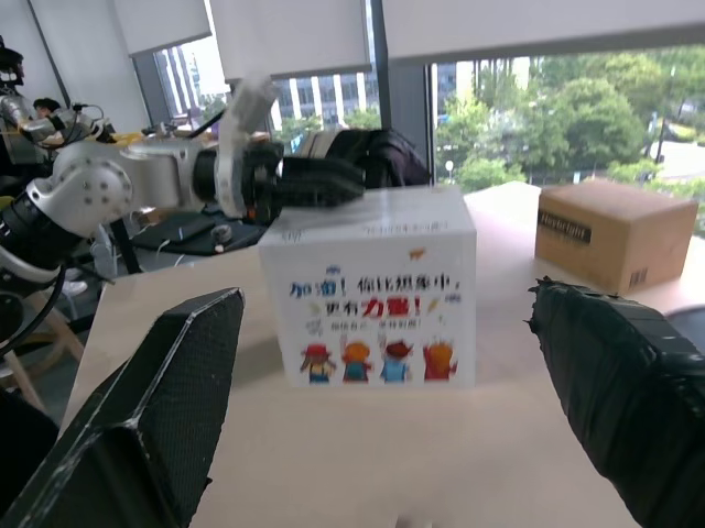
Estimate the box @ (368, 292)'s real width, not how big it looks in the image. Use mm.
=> The real-world width of the box @ (368, 292) is close to 156 mm.
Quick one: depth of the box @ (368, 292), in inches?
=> The box @ (368, 292) appears at a camera distance of 13.1 in.
